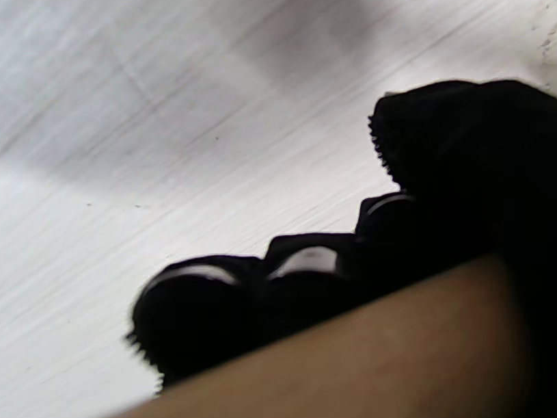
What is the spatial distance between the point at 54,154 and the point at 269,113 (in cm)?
6.5

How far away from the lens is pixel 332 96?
12.3cm

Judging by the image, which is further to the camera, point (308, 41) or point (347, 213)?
point (347, 213)

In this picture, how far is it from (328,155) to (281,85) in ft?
0.132

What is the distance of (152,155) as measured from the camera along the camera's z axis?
0.432ft

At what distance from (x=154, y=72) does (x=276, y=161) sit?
0.179 feet

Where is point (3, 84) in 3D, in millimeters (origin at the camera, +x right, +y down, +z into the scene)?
(-65, -30, 100)

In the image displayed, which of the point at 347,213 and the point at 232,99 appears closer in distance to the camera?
the point at 232,99

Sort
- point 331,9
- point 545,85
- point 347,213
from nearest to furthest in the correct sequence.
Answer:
point 331,9
point 545,85
point 347,213

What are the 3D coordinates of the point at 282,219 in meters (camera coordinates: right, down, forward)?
(0.003, 0.005, 0.182)

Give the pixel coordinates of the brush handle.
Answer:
(329, 375)

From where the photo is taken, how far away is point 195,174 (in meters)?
0.144

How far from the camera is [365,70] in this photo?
116 millimetres

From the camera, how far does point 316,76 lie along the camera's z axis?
4.54 inches

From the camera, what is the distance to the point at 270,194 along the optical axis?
16.3 cm

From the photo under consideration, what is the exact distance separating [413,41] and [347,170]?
62mm

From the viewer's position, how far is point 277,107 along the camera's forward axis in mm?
124

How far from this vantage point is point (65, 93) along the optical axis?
10.5 cm
